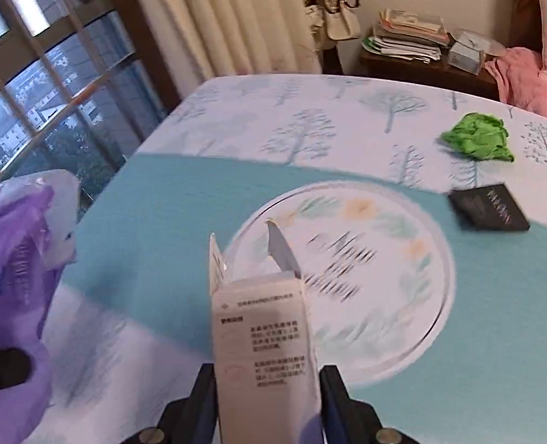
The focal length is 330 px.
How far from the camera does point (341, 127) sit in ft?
1.368

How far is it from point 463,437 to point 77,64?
0.928 m

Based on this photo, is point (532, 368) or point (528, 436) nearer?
point (528, 436)

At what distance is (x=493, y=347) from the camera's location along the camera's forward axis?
0.668 ft

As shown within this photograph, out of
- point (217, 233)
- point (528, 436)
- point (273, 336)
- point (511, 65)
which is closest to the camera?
point (273, 336)

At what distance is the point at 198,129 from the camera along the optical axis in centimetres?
49.1

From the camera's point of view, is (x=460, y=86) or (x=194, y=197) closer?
(x=194, y=197)

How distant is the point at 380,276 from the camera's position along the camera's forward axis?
267 millimetres

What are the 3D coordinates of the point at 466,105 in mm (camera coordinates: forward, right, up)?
(413, 279, 185)

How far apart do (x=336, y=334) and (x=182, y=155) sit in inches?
13.01

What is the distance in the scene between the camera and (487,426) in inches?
6.57

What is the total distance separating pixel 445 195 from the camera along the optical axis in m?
0.310

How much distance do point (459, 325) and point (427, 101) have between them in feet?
1.128

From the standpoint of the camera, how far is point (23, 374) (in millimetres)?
111

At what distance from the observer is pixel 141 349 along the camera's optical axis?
0.269 meters

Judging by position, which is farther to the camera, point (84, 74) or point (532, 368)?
point (84, 74)

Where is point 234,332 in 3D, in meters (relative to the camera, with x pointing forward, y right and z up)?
(0.113, -0.014, -0.039)

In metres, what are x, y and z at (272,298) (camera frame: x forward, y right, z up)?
(0.117, 0.000, -0.027)

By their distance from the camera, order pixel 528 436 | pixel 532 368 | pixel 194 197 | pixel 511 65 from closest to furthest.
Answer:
pixel 528 436
pixel 532 368
pixel 194 197
pixel 511 65

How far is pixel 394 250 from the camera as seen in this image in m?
0.281

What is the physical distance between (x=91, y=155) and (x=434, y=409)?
0.846 m

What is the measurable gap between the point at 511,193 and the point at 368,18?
3.699 feet

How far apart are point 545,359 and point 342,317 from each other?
0.181 m
